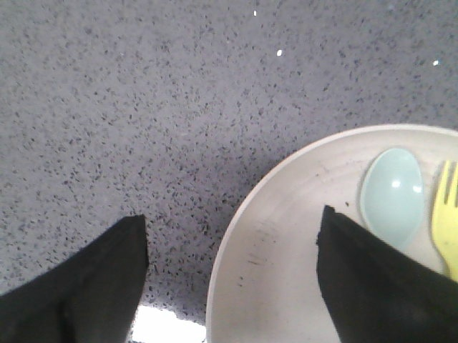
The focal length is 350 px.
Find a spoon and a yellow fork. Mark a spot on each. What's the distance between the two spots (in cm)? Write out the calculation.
Spoon: pixel (391, 203), depth ≈ 20.2 cm
Yellow fork: pixel (446, 210), depth ≈ 19.9 cm
Difference in the image plane ≈ 2.9 cm
Depth difference = 20.2 − 19.9 = 0.3 cm
Distance = √(difference in the image plane² + depth difference²) = √(2.9² + 0.3²) = 2.9 cm
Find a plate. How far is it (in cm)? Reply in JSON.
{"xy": [265, 294], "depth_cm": 19.6}
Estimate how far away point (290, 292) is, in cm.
19.5
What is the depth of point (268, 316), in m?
0.192
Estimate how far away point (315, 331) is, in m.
0.188
